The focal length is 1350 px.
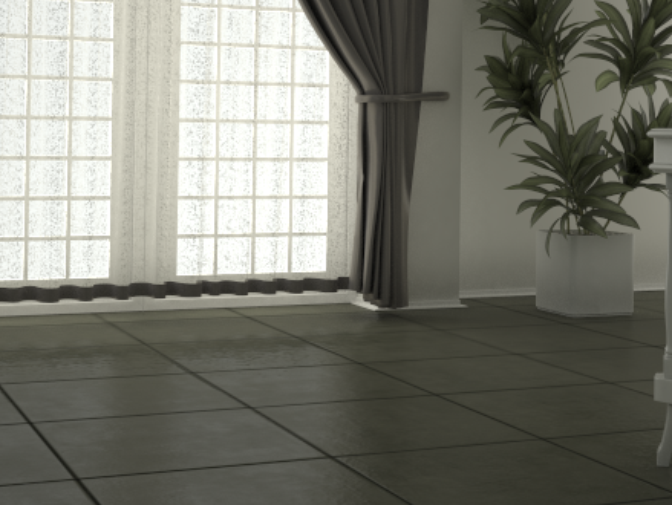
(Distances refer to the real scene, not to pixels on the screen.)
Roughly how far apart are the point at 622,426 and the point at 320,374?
1101mm

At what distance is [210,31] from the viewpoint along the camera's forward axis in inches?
218

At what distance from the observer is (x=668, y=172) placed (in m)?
3.18

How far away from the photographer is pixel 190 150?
5554 mm

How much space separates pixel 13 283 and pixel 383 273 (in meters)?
1.49

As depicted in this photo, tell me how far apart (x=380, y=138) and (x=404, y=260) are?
1.90 feet

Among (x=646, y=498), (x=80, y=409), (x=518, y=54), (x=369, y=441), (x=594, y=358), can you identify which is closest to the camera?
(x=646, y=498)

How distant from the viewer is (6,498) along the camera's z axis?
9.62 feet

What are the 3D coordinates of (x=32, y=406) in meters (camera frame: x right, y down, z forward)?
(-0.85, 0.43, 3.88)

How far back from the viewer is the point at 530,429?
3659 millimetres

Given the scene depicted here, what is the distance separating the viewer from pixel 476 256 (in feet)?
21.5

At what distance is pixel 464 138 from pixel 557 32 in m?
0.95

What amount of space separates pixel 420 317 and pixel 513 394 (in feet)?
5.51

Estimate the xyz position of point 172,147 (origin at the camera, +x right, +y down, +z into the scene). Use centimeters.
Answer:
(-68, -44, 561)

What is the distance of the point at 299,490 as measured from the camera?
9.91 feet

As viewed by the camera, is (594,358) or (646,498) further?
(594,358)

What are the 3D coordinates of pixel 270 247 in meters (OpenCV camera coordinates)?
(-0.28, -0.03, 5.71)

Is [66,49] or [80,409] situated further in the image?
[66,49]

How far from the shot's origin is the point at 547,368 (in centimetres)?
461

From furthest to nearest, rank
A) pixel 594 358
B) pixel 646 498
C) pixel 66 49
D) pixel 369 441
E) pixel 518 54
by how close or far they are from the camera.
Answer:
pixel 518 54, pixel 66 49, pixel 594 358, pixel 369 441, pixel 646 498

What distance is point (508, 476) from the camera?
3160 mm

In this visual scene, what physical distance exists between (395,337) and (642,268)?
215cm
